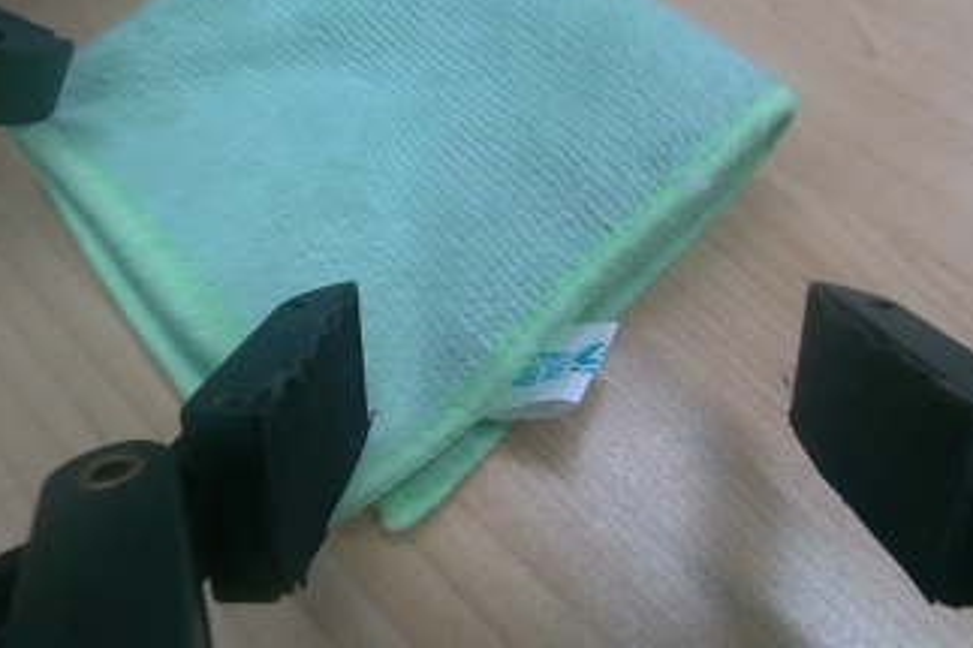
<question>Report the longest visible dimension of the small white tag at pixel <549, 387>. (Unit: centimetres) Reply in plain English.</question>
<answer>The longest visible dimension of the small white tag at pixel <549, 387> is 2 centimeters.</answer>
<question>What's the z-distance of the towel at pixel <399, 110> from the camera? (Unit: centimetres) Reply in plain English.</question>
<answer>From the viewpoint of this photo, the towel at pixel <399, 110> is 14 centimeters away.</answer>
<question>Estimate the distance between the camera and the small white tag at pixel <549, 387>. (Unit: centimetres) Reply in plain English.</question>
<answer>From where the picture was taken, the small white tag at pixel <549, 387> is about 11 centimeters away.</answer>
